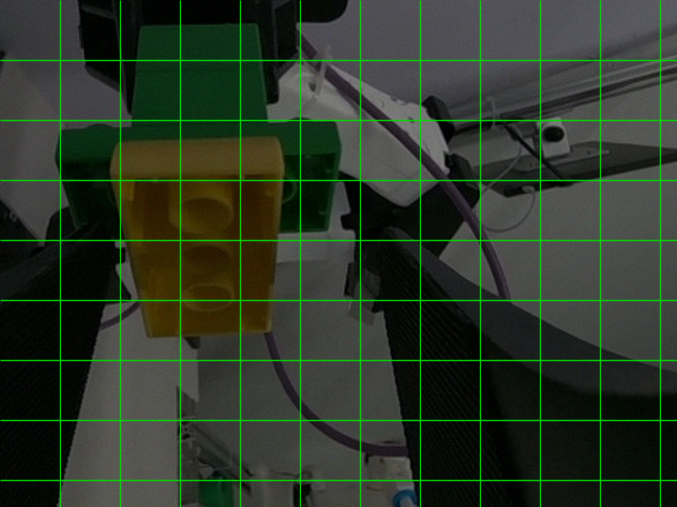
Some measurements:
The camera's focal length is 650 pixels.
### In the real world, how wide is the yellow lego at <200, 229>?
around 31 mm

